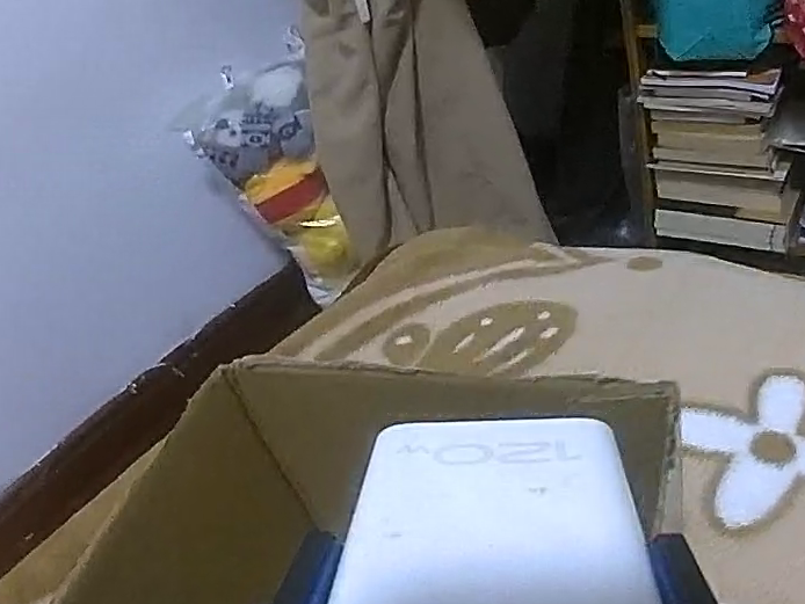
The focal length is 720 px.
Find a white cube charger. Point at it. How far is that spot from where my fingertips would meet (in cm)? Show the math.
Where the fingertips would meet: pixel (497, 563), depth ≈ 12.9 cm
White cube charger: pixel (492, 603), depth ≈ 9.7 cm
Forward = object depth − fingertip depth = 9.7 − 12.9 = -3.2 cm
Right of the fingertips ≈ -0.1 cm
Down from the fingertips ≈ -0.3 cm
Total distance = √(forward² + right² + down²) = √((-3.2)² + (-0.1)² + (-0.3)²) = 3.2 cm
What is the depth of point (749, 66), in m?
0.845
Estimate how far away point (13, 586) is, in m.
0.318
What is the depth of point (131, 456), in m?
1.080
